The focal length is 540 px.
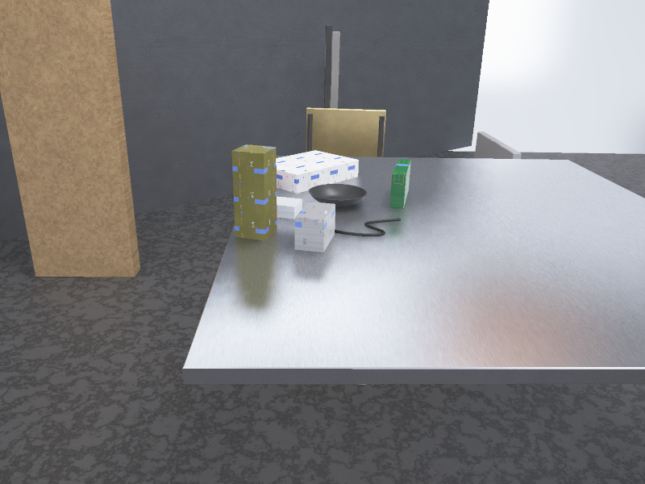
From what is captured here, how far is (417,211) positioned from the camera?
1.45 m

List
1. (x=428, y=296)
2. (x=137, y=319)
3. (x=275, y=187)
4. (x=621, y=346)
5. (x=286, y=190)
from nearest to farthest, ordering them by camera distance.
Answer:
(x=621, y=346)
(x=428, y=296)
(x=275, y=187)
(x=286, y=190)
(x=137, y=319)

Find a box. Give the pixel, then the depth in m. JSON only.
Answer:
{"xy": [314, 170], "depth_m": 1.616}

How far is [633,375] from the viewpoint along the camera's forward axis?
2.621 ft

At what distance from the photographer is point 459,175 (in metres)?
1.83

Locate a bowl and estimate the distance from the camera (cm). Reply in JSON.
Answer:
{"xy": [338, 194], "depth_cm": 155.9}

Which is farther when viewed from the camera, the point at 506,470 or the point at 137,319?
the point at 137,319

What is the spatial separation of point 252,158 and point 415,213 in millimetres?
494

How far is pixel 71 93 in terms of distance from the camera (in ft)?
8.19

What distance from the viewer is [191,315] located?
2497 millimetres

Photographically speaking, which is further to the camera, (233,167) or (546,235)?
(546,235)

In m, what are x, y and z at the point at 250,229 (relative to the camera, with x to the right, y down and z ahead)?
(-0.164, -0.028, 1.232)

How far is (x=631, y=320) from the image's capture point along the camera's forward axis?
92.5 centimetres

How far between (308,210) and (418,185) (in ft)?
1.99

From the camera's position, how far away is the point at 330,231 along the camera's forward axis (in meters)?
1.22

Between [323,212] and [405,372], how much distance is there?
0.49 meters

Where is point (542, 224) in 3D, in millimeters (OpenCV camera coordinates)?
(560, -44, 1378)

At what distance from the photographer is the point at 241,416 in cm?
185.5

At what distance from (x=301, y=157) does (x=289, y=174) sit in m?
0.20
